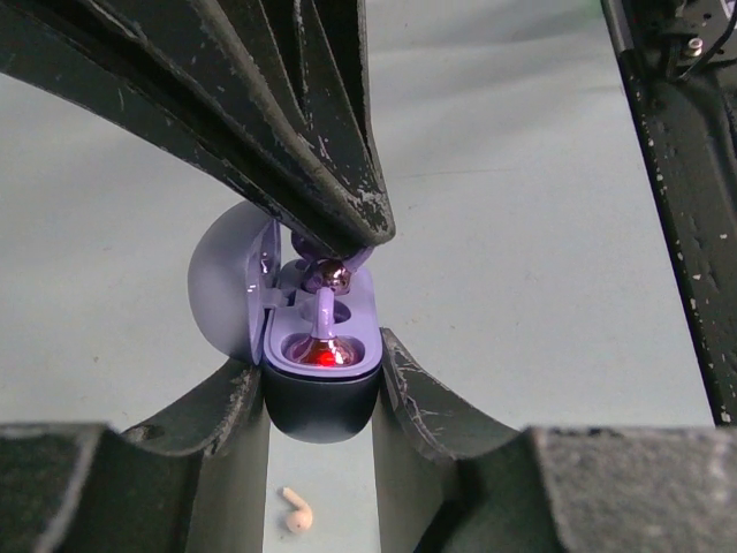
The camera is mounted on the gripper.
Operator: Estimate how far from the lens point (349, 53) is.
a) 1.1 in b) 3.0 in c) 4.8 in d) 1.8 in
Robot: c)
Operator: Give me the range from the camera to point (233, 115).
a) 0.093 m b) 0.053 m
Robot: a)
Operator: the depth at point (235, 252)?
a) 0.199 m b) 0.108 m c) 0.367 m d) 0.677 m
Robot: b)
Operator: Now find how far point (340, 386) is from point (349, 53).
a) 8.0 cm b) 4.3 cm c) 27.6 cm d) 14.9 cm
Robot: a)
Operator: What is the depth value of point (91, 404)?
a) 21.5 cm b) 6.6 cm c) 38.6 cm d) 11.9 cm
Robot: c)
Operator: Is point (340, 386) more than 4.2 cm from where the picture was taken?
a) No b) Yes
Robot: b)
